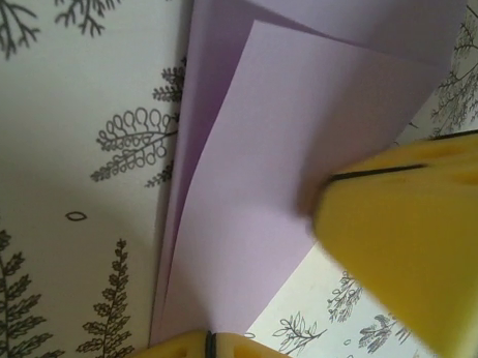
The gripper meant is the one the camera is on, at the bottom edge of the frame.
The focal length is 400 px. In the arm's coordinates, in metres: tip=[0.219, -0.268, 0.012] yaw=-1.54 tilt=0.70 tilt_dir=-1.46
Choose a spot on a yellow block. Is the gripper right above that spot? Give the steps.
Yellow block: pixel (425, 257)
Spot straight below the gripper: (204, 348)
Error right in the picture ≈ 0.024 m
Error up in the picture ≈ 0.030 m
Picture right, in the arm's axes = (cos(yaw), sin(yaw)) = (cos(-1.54), sin(-1.54)) = (0.031, -1.000)
Picture up, in the arm's axes = (-sin(yaw), cos(yaw)) = (1.000, 0.031)
Move = error right × picture right + error up × picture up = 0.024 × (0.031, -1.000) + 0.030 × (1.000, 0.031) = (0.031, -0.023) m
Goal = tip + move = (0.219, -0.268) + (0.031, -0.023) = (0.250, -0.291) m
Length of the move = √(0.031² + (-0.023)²) = 0.039 m
Lined up (within 0.02 m)? 0.039 ≥ 0.02, so no
